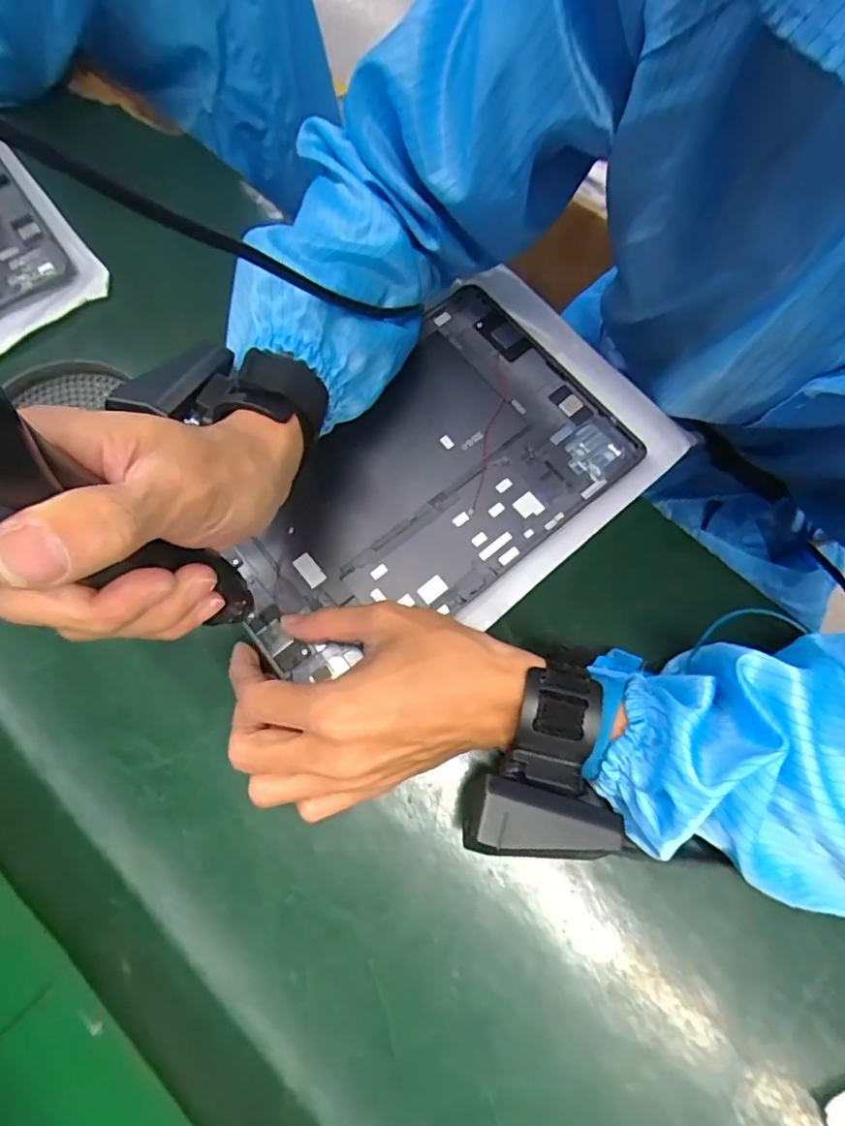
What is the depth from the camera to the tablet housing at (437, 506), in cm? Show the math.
Edge pixels: (265, 658), (558, 365)
True size across the view ≈ 25.3 cm
Apparent size = √((558 - 265)² + (658 - 365)²) = 414 px
Focal length ≈ 560 px
Depth = focal length · true size / apparent size = 560 · 25.3 / 414 = 34.2 cm
